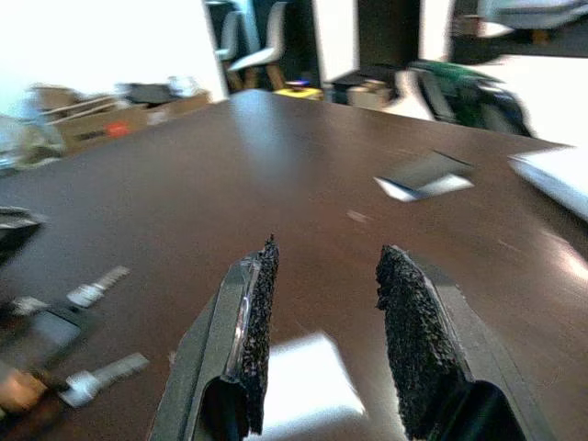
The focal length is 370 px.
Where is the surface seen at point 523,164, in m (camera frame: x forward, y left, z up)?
(0.362, -0.225, 0.050)

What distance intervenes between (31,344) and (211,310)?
0.295 meters

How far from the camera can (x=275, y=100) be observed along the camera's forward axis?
850 mm

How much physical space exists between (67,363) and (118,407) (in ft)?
0.217

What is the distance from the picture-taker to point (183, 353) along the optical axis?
0.076m

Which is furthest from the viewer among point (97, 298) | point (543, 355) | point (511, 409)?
point (97, 298)

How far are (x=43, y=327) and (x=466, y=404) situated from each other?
344mm

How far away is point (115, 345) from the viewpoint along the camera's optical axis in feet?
0.926

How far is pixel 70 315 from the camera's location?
31.8 cm

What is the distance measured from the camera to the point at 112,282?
349 millimetres

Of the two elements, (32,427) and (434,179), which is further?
(434,179)

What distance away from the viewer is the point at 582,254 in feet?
0.947

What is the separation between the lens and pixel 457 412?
71mm

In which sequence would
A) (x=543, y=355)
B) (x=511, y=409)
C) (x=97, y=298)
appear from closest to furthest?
(x=511, y=409) < (x=543, y=355) < (x=97, y=298)

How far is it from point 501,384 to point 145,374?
24.6cm

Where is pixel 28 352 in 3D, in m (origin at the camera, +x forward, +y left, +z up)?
(0.287, 0.203, -0.105)

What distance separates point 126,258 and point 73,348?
0.112 m

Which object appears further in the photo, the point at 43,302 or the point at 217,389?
the point at 43,302

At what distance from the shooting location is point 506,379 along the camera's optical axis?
6.9cm

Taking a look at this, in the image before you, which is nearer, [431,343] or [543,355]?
[431,343]

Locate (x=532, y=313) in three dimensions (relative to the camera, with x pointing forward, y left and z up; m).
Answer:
(0.248, -0.160, -0.066)

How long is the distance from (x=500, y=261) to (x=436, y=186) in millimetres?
128

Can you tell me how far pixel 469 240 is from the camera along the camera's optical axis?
1.043 ft
